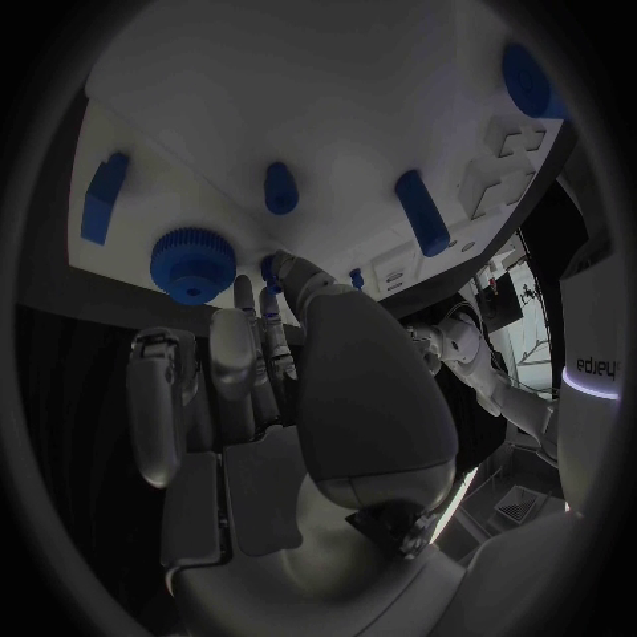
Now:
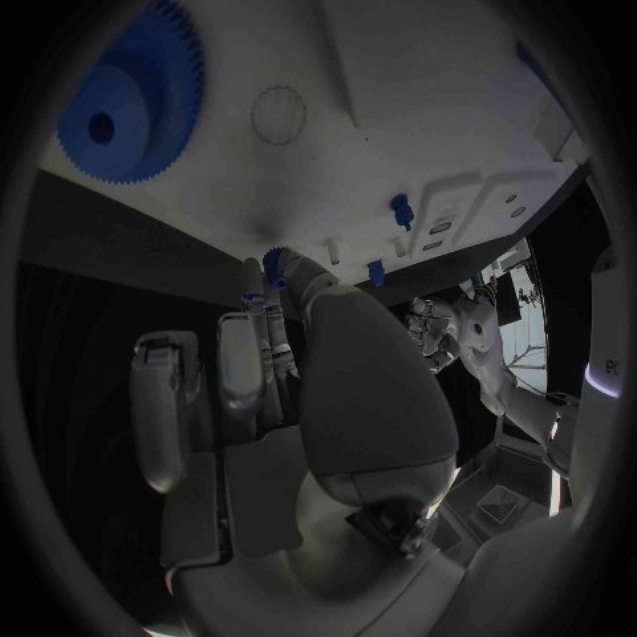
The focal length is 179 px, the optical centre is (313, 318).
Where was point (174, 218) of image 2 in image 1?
[214, 304]
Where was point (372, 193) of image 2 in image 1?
[332, 274]
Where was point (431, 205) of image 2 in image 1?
[378, 270]
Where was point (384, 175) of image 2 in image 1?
[337, 266]
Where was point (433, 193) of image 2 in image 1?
[376, 264]
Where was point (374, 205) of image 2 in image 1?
[337, 278]
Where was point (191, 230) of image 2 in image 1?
[224, 307]
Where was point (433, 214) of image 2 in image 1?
[382, 273]
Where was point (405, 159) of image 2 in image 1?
[348, 255]
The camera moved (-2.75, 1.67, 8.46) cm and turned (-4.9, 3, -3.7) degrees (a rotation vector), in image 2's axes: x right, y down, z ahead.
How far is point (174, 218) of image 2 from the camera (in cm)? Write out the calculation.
Match in image 1: (214, 304)
Lens distortion: too large to triangulate
Estimated depth ≈ 8.7 cm
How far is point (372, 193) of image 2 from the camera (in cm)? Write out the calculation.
Match in image 1: (332, 274)
Lens distortion: too large to triangulate
Estimated depth ≈ 11.3 cm
